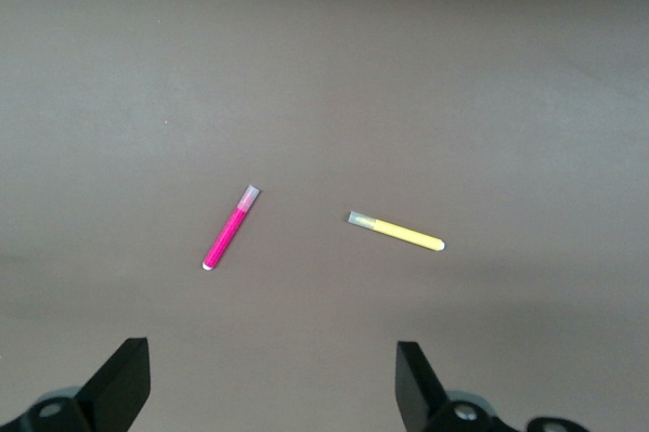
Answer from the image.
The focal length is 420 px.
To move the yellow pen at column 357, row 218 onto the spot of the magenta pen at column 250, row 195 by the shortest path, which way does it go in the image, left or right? left
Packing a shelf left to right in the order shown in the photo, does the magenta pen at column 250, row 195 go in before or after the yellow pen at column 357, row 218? before
